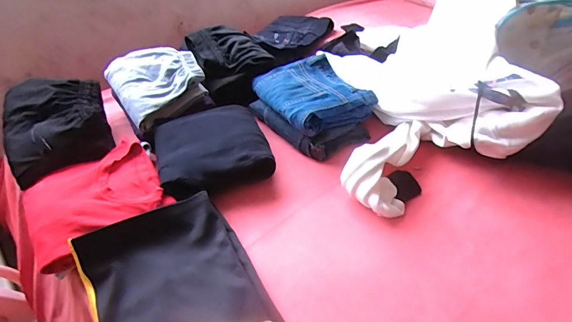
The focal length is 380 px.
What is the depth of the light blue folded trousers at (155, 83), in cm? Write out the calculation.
Endpoints: (118, 99), (194, 57)
Actual size ~ 19.9 cm
Size in the image = sqrt((194 - 118)**2 + (99 - 57)**2) = 87 px
Distance = focal length * actual size / size in the image = 380 * 19.9 / 87 = 86.9 cm
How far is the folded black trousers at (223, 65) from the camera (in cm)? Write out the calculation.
Endpoints: (194, 56), (274, 57)
Actual size ~ 20.5 cm
Size in the image = sqrt((274 - 194)**2 + (57 - 56)**2) = 80 px
Distance = focal length * actual size / size in the image = 380 * 20.5 / 80 = 97.4 cm
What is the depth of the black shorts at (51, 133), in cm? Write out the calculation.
Endpoints: (2, 141), (114, 141)
Actual size ~ 22.8 cm
Size in the image = 114 - 2 = 112 px
Distance = focal length * actual size / size in the image = 380 * 22.8 / 112 = 77.4 cm
